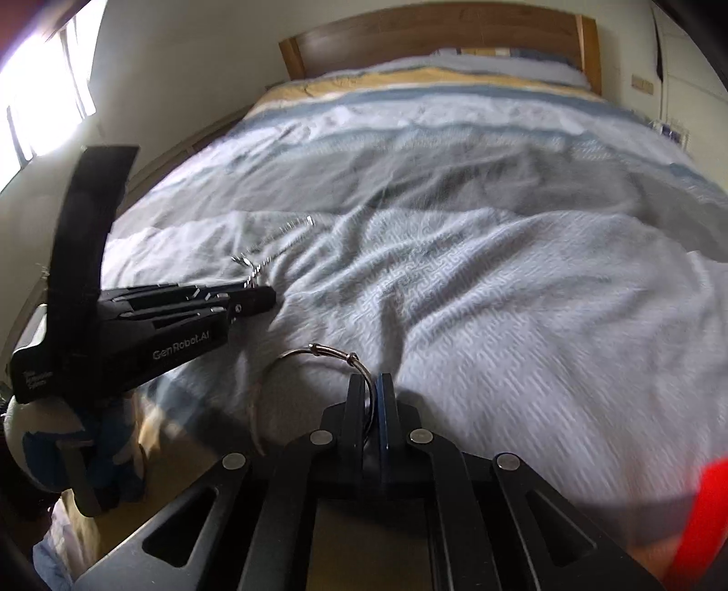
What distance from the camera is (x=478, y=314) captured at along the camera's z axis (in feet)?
0.436

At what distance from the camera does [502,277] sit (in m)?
0.141

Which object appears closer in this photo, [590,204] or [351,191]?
[590,204]

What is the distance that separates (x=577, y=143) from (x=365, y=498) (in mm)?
428

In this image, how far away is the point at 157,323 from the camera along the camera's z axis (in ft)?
0.317

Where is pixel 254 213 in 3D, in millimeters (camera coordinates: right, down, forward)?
(-122, -101, 265)

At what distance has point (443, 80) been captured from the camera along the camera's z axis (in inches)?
30.50

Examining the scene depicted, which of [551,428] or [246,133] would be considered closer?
[551,428]

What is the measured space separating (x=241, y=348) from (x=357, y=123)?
1.577 ft

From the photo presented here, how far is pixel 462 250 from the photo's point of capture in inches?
6.35

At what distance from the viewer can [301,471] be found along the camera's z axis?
0.062 m

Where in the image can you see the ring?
[318,352]

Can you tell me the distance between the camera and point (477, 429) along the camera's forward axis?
0.099m

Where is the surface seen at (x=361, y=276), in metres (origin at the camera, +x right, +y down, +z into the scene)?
(-0.006, -0.021, 0.175)

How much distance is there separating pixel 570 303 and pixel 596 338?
24mm

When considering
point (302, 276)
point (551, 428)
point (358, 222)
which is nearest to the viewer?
point (551, 428)

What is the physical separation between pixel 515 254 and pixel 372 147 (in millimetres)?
270

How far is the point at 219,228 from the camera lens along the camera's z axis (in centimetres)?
26.3
